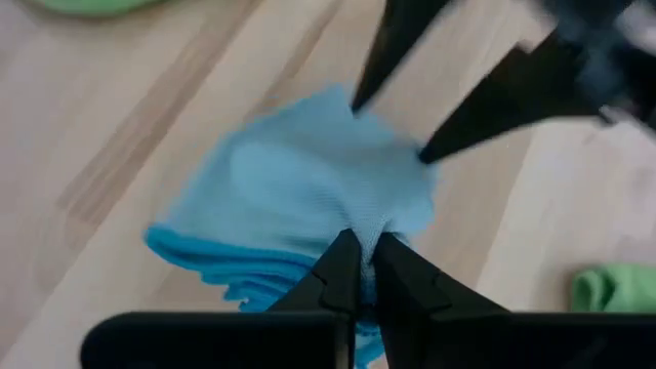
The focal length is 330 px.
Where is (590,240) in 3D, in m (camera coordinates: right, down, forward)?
(0.215, 0.044, 0.270)

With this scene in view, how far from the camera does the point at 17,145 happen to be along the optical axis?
0.612 ft

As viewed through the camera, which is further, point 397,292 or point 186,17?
point 186,17

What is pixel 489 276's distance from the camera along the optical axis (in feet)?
0.797

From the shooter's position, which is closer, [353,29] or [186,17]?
[186,17]

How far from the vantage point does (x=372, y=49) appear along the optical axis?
146mm

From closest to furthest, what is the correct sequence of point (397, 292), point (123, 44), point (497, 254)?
point (397, 292) < point (123, 44) < point (497, 254)

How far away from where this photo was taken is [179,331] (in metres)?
0.035

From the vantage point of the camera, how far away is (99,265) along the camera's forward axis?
18.7 cm

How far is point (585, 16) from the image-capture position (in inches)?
4.73

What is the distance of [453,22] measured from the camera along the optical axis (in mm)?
272

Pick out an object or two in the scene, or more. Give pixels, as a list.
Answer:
- blue towel (298, 195)

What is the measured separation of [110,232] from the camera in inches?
7.49

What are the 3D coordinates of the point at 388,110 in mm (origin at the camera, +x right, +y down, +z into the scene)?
(44, -56, 245)

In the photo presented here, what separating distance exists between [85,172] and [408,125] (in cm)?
21.2

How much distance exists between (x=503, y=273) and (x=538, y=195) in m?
0.071

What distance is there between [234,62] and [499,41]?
0.721 feet

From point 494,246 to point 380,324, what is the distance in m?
0.192
